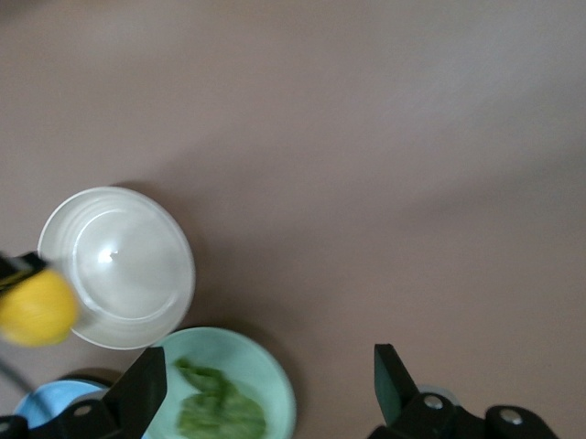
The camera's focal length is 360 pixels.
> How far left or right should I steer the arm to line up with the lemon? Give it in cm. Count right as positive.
-22.9
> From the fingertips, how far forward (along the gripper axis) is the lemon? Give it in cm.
16.6
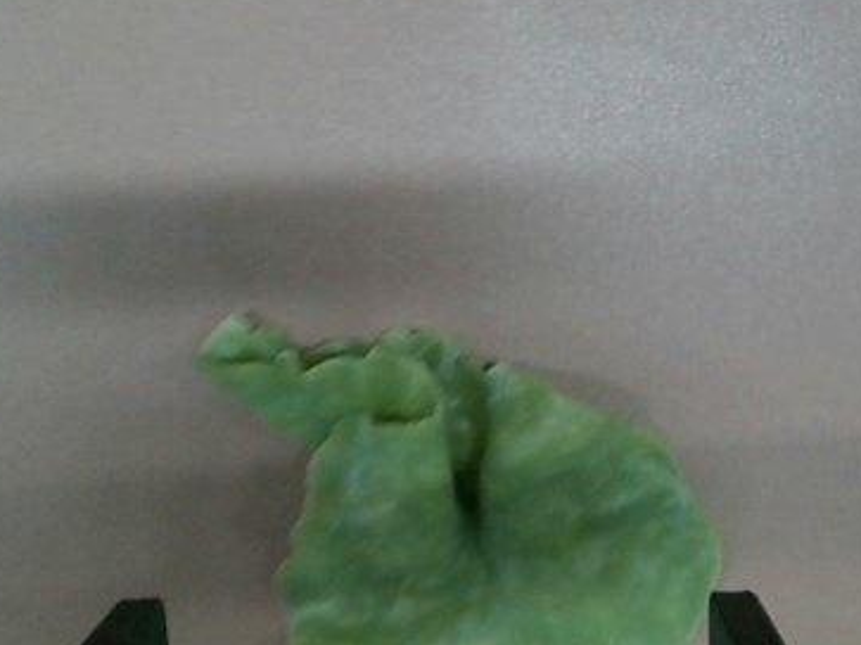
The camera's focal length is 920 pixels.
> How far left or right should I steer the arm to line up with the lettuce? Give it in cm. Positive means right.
1.1
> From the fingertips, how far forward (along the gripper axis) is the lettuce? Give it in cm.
7.0
